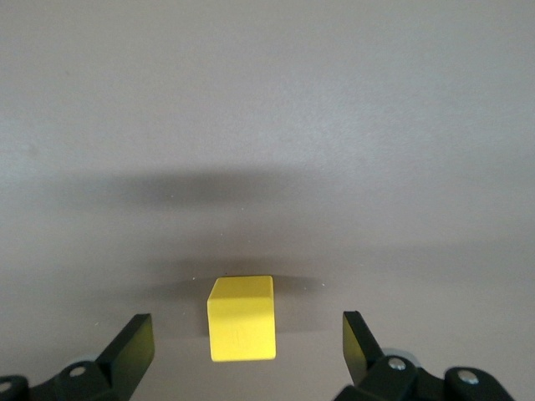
How far forward is the block @ <243, 317>, measured from the fingertips along where the gripper points? Use a full sentence.
Looking down the gripper's axis, the fingertips are behind the block @ <243, 317> by 8.3 cm.
How far sideways must you move the gripper to be aligned with the block @ <243, 317>? Use a full sentence.
Laterally, the block @ <243, 317> lies away from the gripper tips by 0.9 cm to the left.
